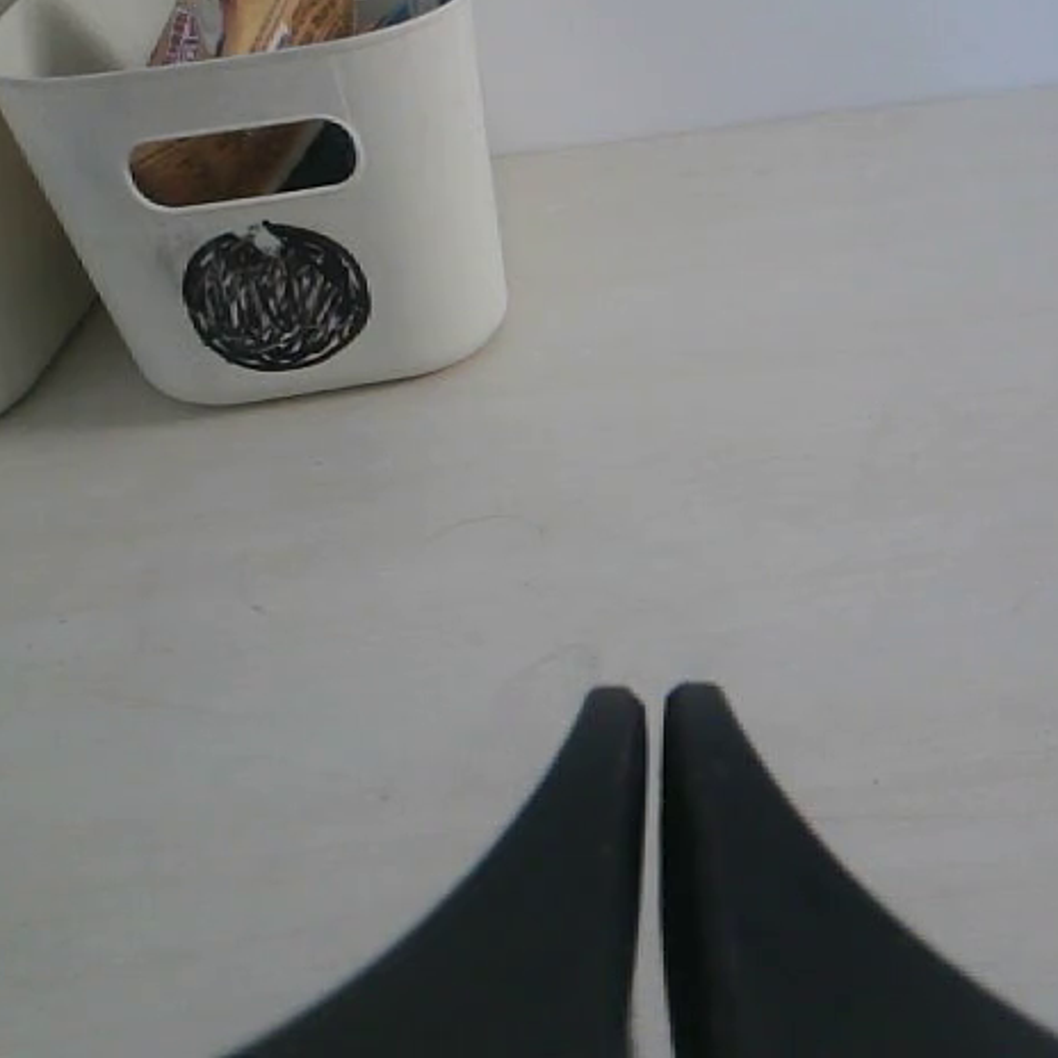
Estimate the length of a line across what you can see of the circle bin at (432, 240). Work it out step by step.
Real size: about 15.8 cm
Edge pixels: (46, 197), (485, 145)
Apparent size = sqrt((485 - 46)^2 + (197 - 145)^2) = 442 px
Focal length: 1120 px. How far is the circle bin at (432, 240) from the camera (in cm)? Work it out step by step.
Depth = focal length * real size / apparent size = 1120 * 15.8 / 442 = 40.0 cm
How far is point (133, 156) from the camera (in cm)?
39.5
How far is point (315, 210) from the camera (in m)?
0.41
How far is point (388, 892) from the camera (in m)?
0.29
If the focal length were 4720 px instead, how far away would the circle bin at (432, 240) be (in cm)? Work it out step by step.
Depth = focal length * real size / apparent size = 4720 * 15.8 / 442 = 168.7 cm
